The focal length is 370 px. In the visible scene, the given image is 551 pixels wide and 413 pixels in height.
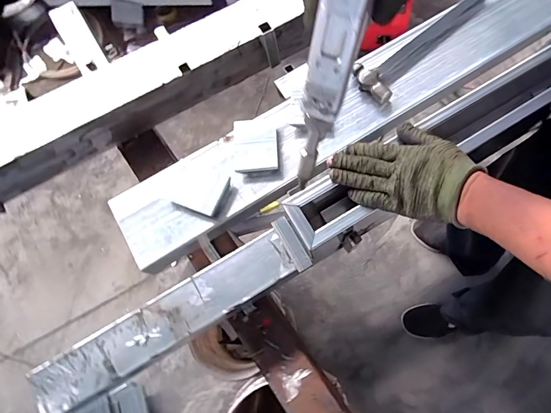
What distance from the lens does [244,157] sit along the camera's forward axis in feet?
2.25

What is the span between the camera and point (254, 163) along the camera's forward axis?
2.228ft

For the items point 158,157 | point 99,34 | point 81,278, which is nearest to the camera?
point 158,157

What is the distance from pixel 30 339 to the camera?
137.2 centimetres

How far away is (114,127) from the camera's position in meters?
0.76

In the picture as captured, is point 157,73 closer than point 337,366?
Yes

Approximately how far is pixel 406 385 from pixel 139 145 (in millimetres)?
1063

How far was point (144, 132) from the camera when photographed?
2.667 ft

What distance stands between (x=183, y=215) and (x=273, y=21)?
41.2cm

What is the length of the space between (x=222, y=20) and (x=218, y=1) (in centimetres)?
100.4

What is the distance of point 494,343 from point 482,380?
0.13m

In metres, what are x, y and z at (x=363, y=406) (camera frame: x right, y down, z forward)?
(0.286, 0.633, 1.168)

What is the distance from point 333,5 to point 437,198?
29.0 cm

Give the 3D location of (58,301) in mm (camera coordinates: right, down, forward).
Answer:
(-737, 325, 1412)

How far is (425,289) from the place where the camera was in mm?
1243

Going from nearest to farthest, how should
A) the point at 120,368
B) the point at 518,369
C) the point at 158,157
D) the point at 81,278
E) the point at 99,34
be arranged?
1. the point at 120,368
2. the point at 158,157
3. the point at 518,369
4. the point at 81,278
5. the point at 99,34

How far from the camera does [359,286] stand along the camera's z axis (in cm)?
129.8

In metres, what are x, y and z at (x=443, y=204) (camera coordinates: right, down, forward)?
(0.214, -0.003, 0.445)

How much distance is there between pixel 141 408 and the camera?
131.1 centimetres

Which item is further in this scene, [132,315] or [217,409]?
[217,409]

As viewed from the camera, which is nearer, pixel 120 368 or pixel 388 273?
pixel 120 368

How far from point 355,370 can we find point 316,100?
1125 millimetres

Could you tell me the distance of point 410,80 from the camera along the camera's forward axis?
2.266 feet
